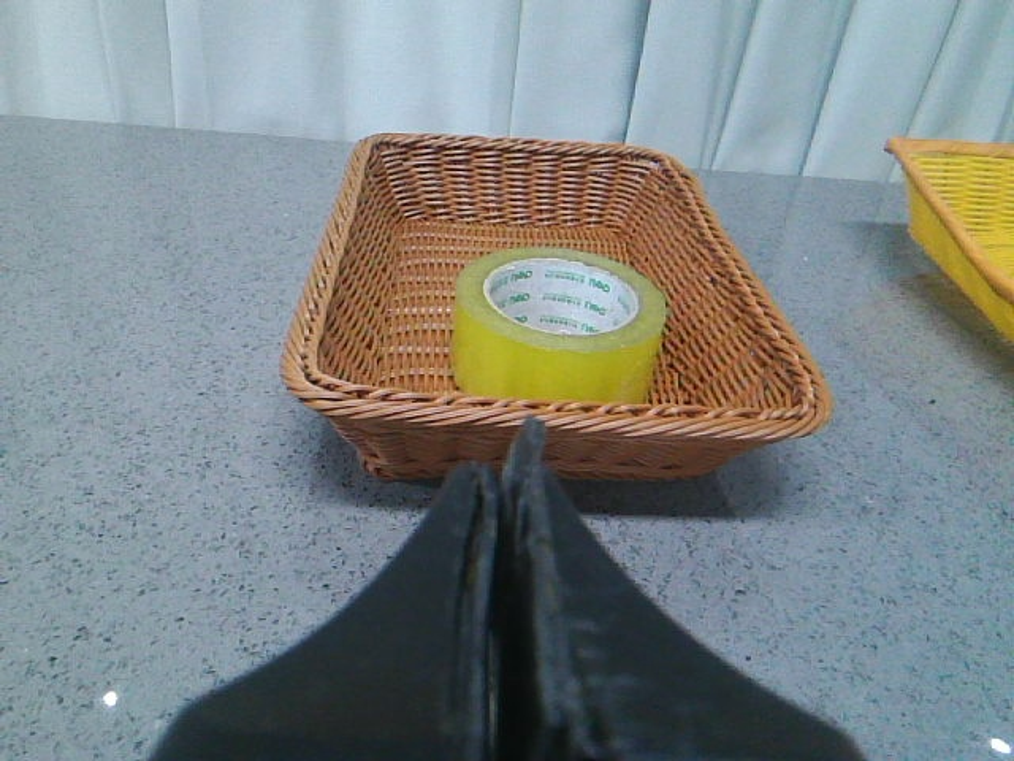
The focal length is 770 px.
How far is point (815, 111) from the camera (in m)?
0.783
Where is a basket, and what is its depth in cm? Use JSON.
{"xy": [428, 202], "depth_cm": 59.6}
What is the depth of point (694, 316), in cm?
45.8
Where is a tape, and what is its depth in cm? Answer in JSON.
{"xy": [526, 300], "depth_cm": 44.3}
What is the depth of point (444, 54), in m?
0.725
